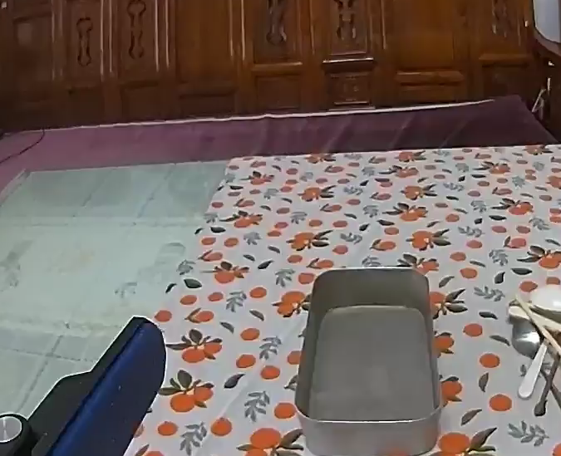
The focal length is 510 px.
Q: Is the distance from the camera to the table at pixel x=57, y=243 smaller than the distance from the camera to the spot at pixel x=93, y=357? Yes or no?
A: No.
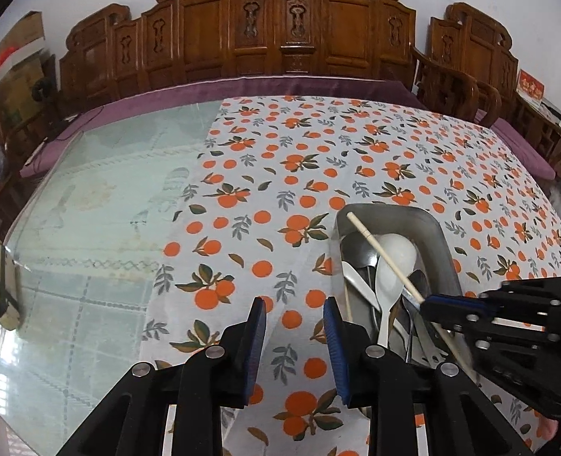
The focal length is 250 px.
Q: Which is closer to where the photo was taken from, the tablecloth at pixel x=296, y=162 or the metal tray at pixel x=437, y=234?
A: metal tray
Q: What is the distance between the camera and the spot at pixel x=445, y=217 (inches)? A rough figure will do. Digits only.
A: 12
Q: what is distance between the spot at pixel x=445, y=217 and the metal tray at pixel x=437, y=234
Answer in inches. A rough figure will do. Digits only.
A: 4
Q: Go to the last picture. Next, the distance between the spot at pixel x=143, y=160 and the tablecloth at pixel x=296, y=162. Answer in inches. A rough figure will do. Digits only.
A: 12
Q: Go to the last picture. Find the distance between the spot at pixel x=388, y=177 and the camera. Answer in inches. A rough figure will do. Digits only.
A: 15
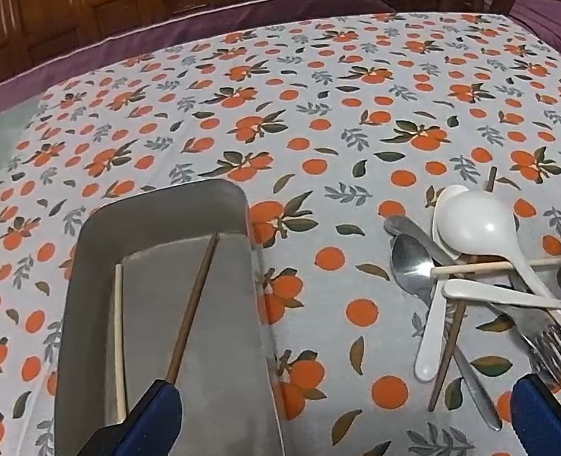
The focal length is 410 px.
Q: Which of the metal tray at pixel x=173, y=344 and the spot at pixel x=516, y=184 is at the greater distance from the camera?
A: spot at pixel x=516, y=184
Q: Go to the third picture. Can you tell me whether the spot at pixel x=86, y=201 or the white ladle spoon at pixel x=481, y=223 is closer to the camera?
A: white ladle spoon at pixel x=481, y=223
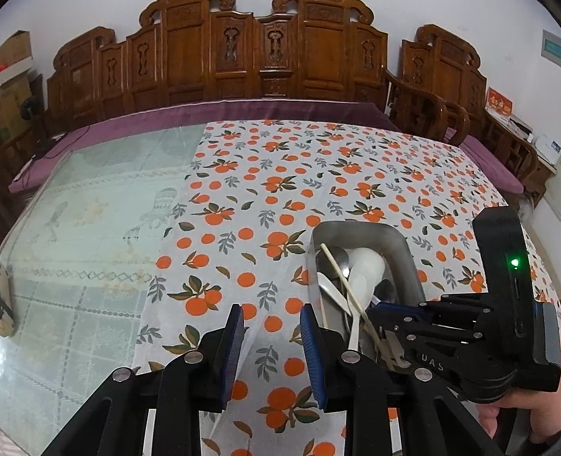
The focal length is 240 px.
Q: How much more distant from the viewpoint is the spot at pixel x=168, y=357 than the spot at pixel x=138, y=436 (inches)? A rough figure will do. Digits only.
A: 7
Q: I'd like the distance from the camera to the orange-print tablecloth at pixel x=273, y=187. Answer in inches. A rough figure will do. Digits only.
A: 16
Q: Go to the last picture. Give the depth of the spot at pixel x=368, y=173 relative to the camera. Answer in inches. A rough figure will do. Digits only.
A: 18
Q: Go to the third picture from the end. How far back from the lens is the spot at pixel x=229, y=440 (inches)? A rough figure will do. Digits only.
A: 6
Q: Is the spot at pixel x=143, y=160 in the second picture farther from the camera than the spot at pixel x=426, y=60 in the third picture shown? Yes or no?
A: No.
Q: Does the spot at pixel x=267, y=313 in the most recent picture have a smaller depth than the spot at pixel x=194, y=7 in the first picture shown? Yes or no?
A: Yes.
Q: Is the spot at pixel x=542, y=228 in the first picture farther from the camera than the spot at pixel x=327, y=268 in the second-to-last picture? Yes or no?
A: Yes.
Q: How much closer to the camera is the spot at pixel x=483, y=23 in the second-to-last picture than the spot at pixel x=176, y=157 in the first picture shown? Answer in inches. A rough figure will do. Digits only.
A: 29
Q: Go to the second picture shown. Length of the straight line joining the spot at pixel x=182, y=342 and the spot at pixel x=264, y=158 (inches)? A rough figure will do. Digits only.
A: 12
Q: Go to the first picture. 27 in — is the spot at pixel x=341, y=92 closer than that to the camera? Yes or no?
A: No.
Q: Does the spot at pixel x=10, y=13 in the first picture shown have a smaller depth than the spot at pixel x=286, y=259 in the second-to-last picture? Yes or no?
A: No.
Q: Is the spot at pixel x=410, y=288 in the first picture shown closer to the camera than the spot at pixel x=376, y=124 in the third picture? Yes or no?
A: No.
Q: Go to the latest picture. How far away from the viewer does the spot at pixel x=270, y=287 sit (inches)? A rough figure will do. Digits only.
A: 11
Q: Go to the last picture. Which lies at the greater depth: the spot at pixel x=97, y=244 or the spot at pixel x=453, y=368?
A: spot at pixel x=97, y=244
